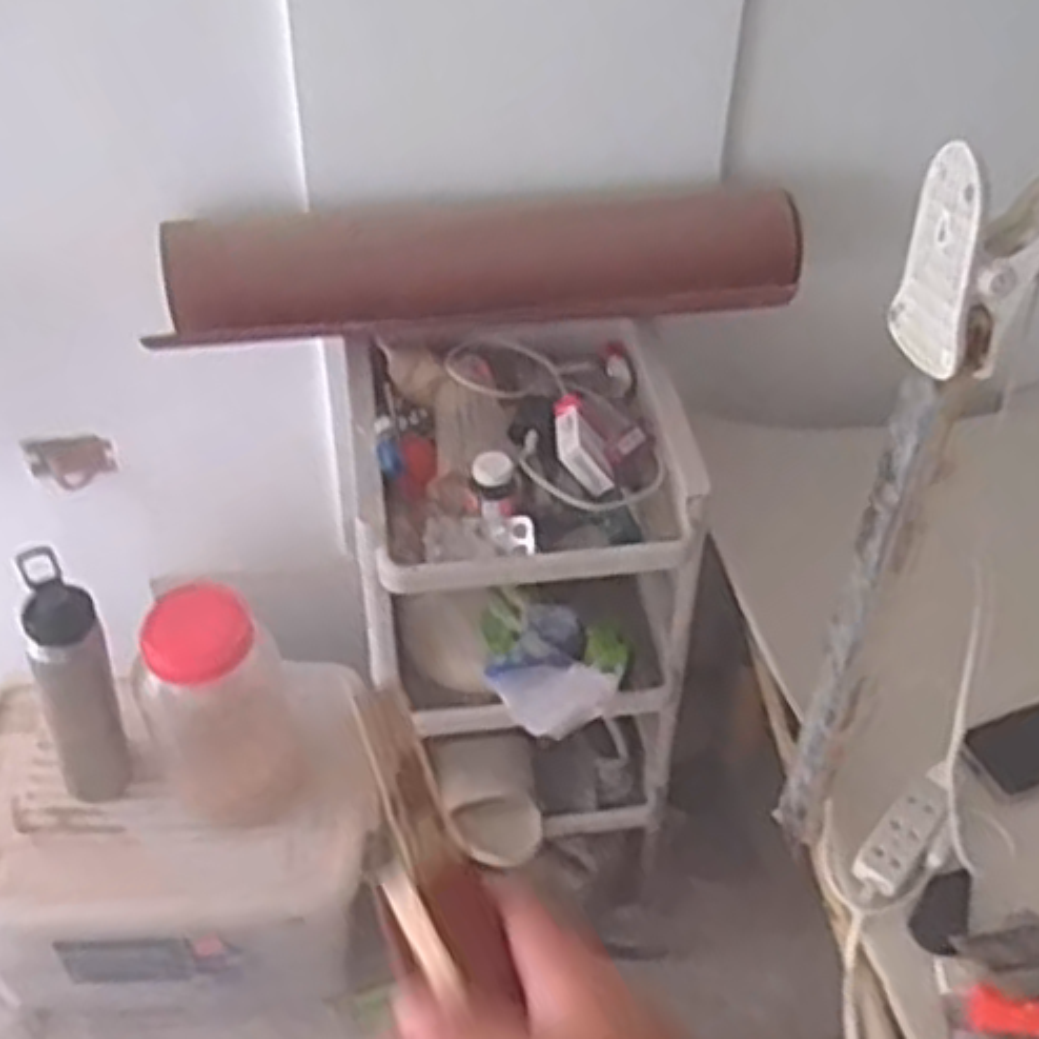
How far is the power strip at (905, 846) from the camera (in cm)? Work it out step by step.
Endpoints: (939, 783), (869, 887)
Real size ≈ 10.9 cm
Size in pixels = sqrt((939 - 869)^2 + (887 - 783)^2) = 125 px
Focal length ≈ 1320 px
Distance from the camera = focal length * real size / size in pixels = 1320 * 10.9 / 125 = 115.1 cm
